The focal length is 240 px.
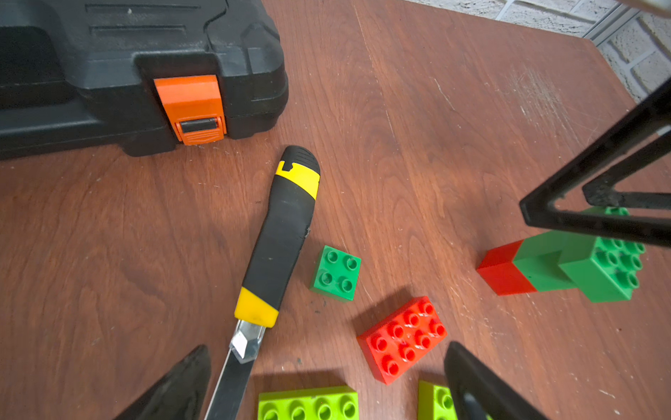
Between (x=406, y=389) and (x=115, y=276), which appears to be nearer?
(x=115, y=276)

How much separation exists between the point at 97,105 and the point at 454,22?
49.2 centimetres

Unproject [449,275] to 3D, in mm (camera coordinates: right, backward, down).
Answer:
(110, -230, 59)

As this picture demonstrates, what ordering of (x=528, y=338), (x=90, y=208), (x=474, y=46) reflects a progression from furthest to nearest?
(x=474, y=46), (x=528, y=338), (x=90, y=208)

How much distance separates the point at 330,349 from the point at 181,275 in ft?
0.396

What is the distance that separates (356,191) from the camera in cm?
23.5

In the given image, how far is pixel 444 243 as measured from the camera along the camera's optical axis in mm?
242

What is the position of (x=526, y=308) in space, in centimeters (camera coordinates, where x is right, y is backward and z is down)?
(19.2, -24.1, 9.3)

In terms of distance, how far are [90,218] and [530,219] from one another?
29.2 cm

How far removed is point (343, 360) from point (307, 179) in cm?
13.6

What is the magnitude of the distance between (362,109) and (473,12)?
384mm

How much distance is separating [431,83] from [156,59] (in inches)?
12.35

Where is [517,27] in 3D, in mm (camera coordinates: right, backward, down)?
(345, -466, -322)

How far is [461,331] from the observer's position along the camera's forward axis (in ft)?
0.700

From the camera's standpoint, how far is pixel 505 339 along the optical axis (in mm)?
222

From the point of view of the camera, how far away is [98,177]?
0.576 feet

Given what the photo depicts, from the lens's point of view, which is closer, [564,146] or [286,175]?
[286,175]

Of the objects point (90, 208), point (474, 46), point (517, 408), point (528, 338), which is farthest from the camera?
point (474, 46)

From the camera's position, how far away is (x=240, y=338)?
0.510ft

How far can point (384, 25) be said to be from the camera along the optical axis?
0.350 m

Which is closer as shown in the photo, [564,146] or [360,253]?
[360,253]

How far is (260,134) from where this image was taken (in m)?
0.227

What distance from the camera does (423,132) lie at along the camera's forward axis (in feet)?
0.959
